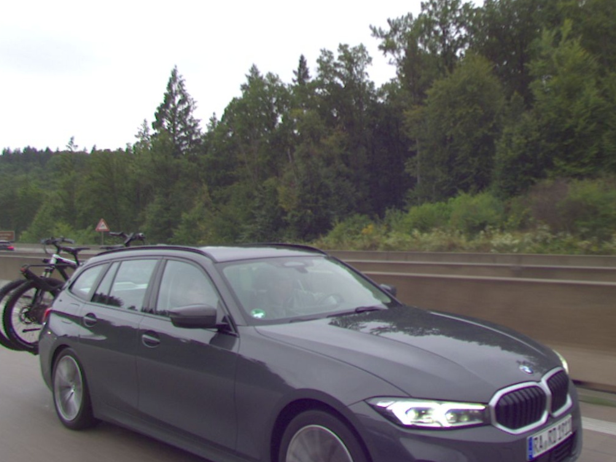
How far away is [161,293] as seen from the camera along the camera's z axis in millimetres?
6821

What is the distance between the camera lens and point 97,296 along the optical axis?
6858 mm

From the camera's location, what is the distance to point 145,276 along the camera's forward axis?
6884mm

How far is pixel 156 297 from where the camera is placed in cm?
683

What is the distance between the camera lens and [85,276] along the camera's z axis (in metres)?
6.97

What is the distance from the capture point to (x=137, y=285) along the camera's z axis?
22.2ft

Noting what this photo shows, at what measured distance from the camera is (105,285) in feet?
21.6

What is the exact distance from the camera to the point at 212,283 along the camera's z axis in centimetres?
630

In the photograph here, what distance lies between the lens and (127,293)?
6.60 meters
